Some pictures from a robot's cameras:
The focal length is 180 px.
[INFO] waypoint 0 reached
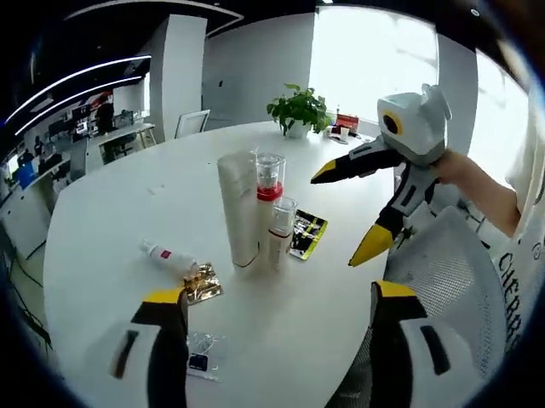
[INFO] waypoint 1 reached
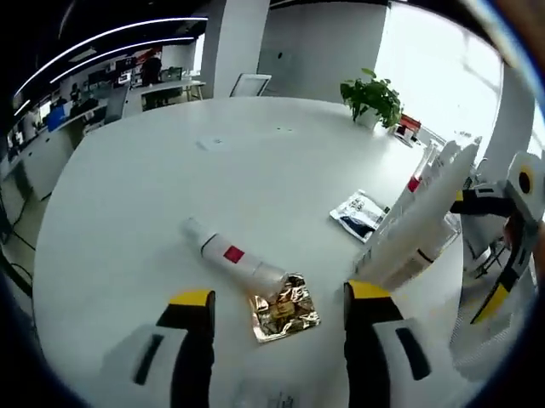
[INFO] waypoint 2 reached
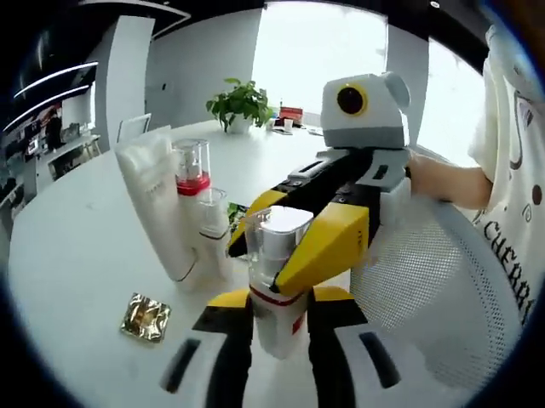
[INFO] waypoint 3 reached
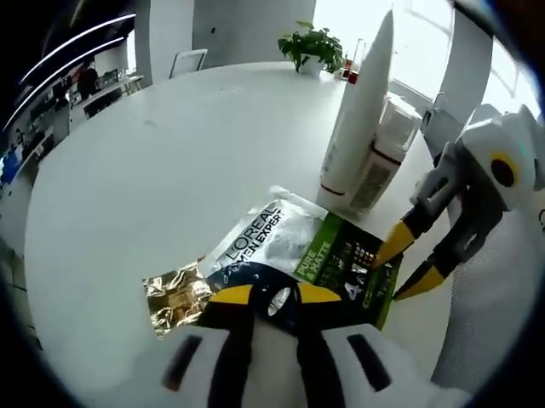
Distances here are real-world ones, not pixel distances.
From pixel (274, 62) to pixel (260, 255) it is 154.6 cm.
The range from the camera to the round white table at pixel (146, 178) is 18.6 cm.
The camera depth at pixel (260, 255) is 13.9 cm.
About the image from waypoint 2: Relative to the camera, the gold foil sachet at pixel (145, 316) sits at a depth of 13.9 cm.
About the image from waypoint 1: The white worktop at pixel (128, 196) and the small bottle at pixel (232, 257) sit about 22.1 cm from each other.
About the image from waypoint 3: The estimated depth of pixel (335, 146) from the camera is 12.6 cm.
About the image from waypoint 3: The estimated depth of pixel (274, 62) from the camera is 112.8 cm.
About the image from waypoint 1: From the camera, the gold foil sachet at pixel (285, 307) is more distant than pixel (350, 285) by 5.3 cm.
